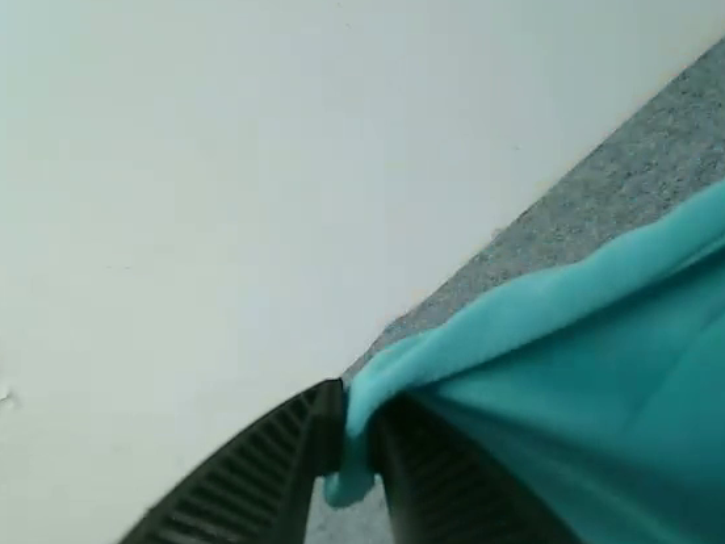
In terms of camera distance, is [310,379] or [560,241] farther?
[310,379]

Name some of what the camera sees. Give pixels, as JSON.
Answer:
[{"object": "teal shirt", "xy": [621, 392]}]

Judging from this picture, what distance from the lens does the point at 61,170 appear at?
377 mm

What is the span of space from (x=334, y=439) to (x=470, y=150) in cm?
32.8

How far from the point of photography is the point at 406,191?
42.1 cm

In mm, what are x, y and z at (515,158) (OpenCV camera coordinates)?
(109, -81, 421)

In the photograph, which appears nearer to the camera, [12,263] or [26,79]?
[26,79]

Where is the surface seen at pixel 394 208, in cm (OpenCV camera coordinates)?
(2.3, -4.6, 42.5)

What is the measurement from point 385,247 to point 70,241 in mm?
213

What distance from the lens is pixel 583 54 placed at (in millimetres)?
393

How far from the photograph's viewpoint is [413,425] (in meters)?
0.115

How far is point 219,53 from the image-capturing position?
14.11 inches

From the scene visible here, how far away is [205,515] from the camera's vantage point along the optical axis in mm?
88

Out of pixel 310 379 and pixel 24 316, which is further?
pixel 310 379

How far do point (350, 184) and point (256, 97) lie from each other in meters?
0.082

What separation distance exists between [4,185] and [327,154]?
20.1 centimetres

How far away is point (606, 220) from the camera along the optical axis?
362 millimetres

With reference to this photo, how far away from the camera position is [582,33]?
0.386 m
